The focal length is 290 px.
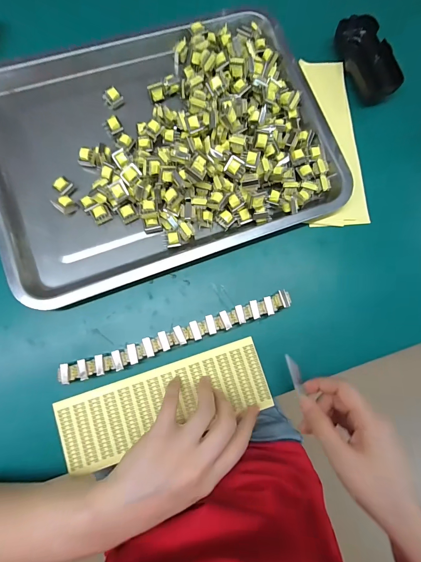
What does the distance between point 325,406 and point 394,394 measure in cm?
46.6

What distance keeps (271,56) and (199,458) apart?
45.0cm

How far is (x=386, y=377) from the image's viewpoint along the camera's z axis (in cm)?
64.8

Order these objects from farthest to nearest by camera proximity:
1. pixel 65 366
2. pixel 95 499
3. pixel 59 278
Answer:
pixel 59 278
pixel 65 366
pixel 95 499

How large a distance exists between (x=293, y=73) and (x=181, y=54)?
0.461 ft

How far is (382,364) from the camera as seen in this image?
65.4 cm

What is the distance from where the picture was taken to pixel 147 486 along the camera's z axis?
0.235 meters

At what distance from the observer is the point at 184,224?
1.060 ft

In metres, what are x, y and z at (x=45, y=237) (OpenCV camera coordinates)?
(-0.184, -0.048, 0.327)

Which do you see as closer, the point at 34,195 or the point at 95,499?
the point at 95,499

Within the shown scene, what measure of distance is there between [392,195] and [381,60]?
176mm

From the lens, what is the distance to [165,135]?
33.8cm

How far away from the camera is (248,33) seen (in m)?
0.364

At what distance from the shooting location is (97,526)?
0.219 m

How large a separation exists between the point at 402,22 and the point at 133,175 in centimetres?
99.9

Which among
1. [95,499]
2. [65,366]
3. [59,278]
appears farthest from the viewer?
[59,278]

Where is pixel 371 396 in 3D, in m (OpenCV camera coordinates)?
(0.366, 0.263, 0.668)

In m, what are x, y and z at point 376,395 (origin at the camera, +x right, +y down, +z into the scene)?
(0.374, 0.257, 0.662)

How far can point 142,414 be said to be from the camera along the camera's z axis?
11.95 inches

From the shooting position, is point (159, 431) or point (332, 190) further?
point (332, 190)

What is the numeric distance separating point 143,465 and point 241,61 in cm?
41.7

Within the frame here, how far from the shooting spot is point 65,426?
0.972 ft

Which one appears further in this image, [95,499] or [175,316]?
[175,316]
